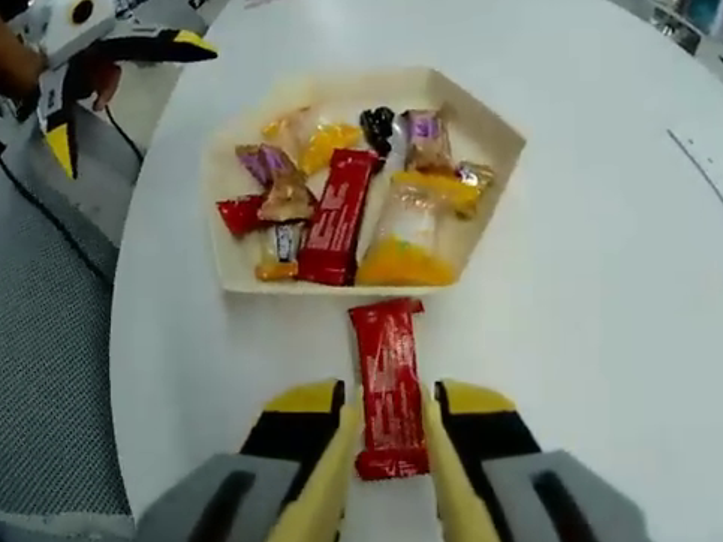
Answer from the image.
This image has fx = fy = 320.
How far off is the white table near (x=638, y=268) from the orange packet near (x=409, y=250)? (in cm)
16.0 cm
How far off is the pale hexagonal tray near (x=484, y=128) from the long red bar near (x=334, y=216)? (in cm)
12.1 cm
How far off is the red snack packet near (x=386, y=354) from the surface at (x=327, y=402)? (in cm)
5.5 cm
How far off is the surface at (x=235, y=315) from the surface at (x=612, y=333)? (in cm)
22.5 cm
How far off is the surface at (x=449, y=36) from the surface at (x=472, y=138)? (in cm)
23.6 cm
How far off is the surface at (x=645, y=169) from the surface at (x=279, y=136)? (in cm)
31.8 cm
The white table near (x=638, y=268) — depth? (in cm)
14.9 cm
